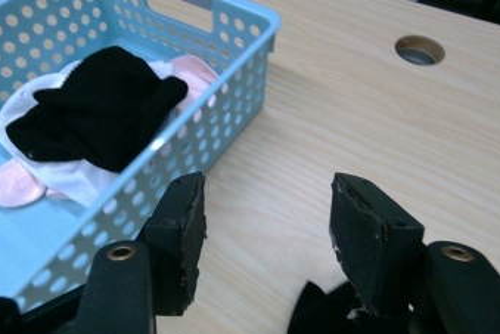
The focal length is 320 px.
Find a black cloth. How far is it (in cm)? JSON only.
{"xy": [93, 121], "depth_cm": 21.4}
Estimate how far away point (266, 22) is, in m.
0.23
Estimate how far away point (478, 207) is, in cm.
23.7
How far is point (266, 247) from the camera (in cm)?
22.7
